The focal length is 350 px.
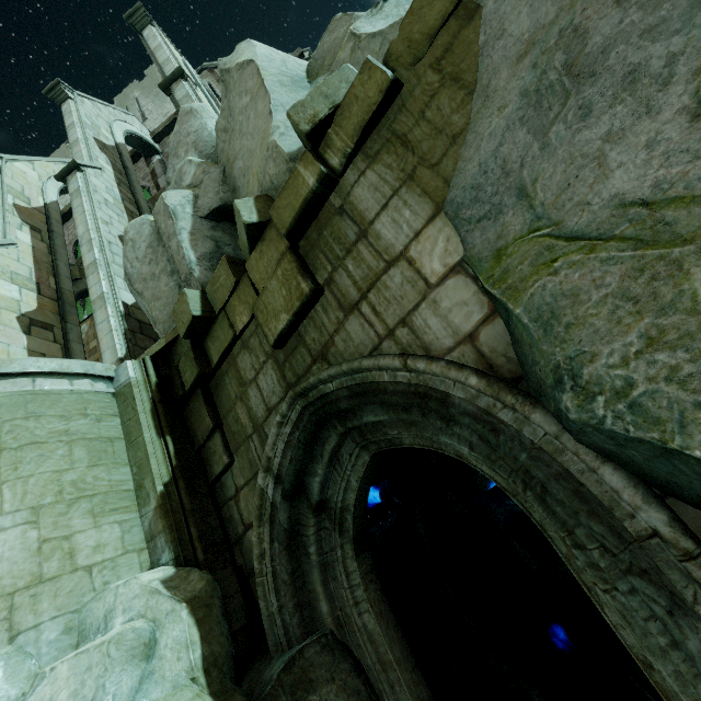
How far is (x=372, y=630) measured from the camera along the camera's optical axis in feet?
13.2

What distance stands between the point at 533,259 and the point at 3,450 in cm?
569

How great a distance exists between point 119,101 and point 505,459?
36662 millimetres

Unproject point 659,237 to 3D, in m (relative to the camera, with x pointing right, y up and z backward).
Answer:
(1.53, 0.56, -1.73)

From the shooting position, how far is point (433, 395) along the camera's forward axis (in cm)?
298

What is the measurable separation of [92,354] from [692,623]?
20.5 m

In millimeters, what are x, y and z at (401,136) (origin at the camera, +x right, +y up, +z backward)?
(474, 1994, -3264)

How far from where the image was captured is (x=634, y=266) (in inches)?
69.2

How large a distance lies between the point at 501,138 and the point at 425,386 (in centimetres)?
196

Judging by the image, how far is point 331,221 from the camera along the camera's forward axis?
3.79 meters

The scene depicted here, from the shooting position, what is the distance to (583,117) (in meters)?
2.10

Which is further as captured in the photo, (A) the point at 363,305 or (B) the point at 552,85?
(A) the point at 363,305

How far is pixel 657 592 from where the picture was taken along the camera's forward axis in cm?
199

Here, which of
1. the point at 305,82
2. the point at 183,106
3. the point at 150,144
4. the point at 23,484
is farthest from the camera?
the point at 150,144

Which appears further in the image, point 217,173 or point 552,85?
point 217,173

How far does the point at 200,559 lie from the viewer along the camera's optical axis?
4207mm

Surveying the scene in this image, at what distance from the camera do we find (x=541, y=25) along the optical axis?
2.37 m

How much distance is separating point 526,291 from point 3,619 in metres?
5.22

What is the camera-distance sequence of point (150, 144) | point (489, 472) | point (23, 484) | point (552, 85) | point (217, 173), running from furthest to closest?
point (150, 144) > point (217, 173) > point (23, 484) > point (489, 472) > point (552, 85)

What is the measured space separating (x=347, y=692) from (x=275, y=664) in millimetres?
810

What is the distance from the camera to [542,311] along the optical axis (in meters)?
2.12

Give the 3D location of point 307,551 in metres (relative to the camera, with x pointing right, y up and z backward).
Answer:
(-0.53, -2.46, -4.28)

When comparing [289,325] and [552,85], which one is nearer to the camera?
[552,85]
